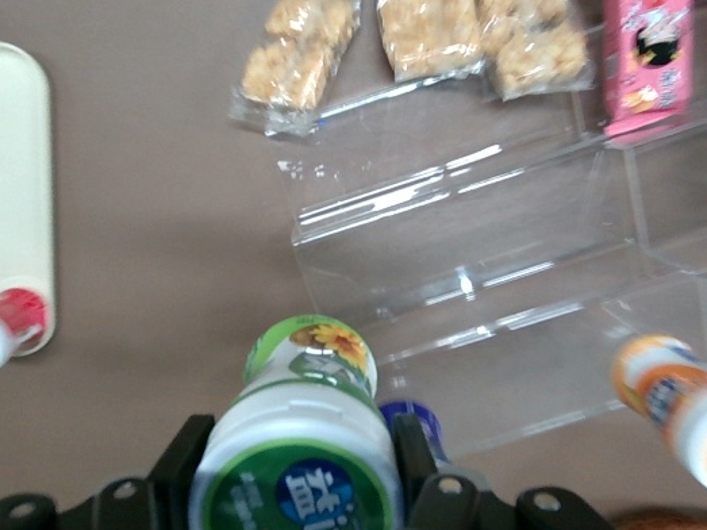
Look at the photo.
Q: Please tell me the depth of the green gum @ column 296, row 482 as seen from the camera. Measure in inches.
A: 4.8 inches.
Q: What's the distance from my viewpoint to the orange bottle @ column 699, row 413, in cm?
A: 25.4 centimeters.
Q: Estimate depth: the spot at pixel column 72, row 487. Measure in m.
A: 0.507 meters.
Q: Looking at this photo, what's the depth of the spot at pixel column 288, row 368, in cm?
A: 15.4 centimeters.
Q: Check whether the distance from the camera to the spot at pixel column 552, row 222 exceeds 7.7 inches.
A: Yep.
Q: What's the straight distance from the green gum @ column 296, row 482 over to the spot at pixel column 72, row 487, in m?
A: 0.497 meters.
